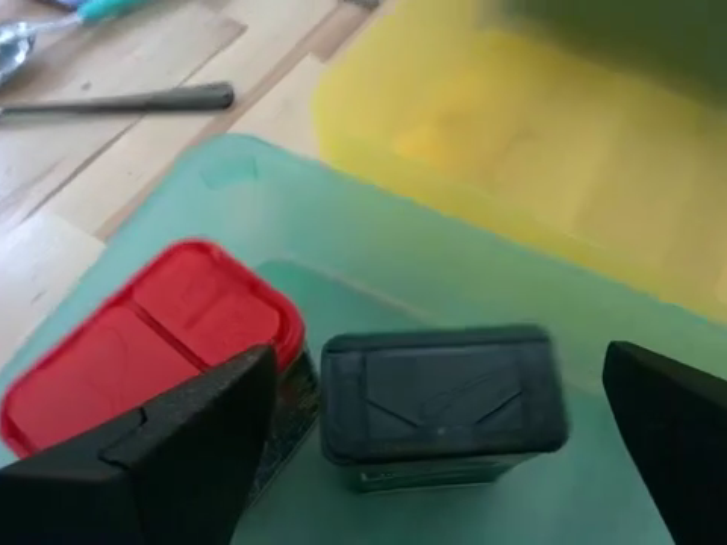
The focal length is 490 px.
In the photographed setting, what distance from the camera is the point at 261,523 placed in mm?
172

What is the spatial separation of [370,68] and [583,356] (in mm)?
196

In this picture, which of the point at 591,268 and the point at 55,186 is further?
the point at 55,186

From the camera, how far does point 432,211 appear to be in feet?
0.76

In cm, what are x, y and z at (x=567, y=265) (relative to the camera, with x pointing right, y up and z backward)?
(9.2, 0.3, -21.6)

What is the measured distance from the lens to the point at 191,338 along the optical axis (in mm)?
113

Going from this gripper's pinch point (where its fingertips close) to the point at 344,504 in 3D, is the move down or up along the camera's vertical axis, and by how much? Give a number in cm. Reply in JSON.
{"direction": "down", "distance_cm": 6.2}

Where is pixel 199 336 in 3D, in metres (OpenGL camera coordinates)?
(-0.037, -0.015, -0.114)

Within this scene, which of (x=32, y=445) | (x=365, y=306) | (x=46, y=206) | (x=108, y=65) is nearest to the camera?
(x=32, y=445)

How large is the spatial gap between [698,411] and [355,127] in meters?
0.22

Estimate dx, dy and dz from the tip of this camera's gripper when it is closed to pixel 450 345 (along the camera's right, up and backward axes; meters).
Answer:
(0.002, 0.004, -0.001)

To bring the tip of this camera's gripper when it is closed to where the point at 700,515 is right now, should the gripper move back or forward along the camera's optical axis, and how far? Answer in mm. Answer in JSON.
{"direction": "back", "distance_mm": 34}

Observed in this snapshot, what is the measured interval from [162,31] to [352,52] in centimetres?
11.6

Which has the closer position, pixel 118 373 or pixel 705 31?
pixel 118 373

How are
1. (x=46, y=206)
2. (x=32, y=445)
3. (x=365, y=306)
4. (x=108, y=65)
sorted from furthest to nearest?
(x=108, y=65), (x=46, y=206), (x=365, y=306), (x=32, y=445)

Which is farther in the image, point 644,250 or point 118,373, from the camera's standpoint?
point 644,250

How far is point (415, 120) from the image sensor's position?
0.864 feet

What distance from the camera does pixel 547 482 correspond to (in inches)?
6.89

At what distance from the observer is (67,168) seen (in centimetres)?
25.3

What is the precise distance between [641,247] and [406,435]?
177 mm

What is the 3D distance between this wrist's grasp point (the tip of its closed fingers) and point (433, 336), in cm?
0.7

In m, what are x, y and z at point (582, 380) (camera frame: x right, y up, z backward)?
(0.088, -0.043, -0.190)

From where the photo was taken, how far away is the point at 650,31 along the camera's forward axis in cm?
26.0

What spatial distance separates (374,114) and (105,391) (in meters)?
0.20

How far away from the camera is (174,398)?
0.08 meters

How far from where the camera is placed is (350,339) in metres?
0.11
